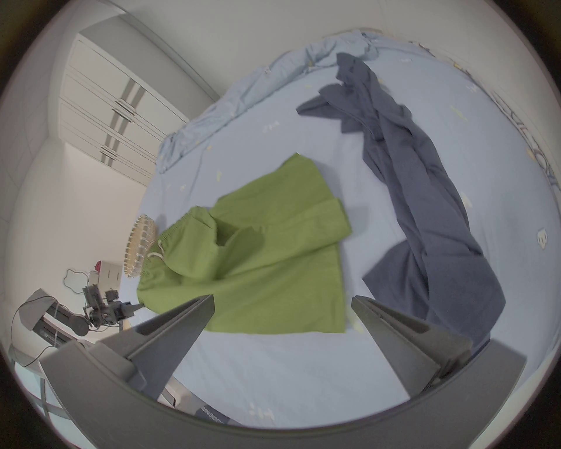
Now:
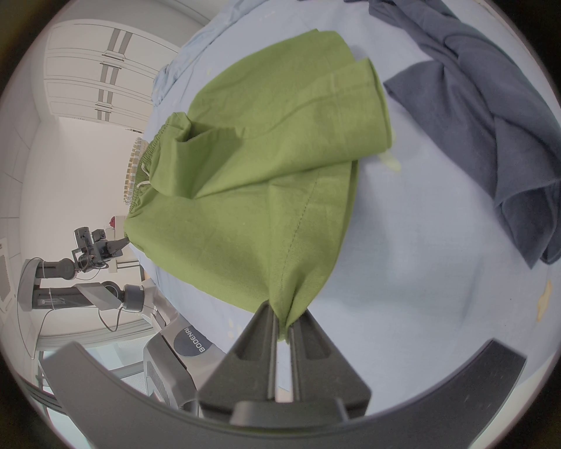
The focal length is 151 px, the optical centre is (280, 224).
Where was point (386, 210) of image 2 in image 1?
[356, 350]
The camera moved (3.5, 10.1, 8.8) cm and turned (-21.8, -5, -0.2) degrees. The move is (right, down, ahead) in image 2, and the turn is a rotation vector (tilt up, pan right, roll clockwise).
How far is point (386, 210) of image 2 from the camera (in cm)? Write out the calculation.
Same point in image 1: (356, 350)
Lens distortion: too large to triangulate
Depth by eye ≈ 8.6 cm
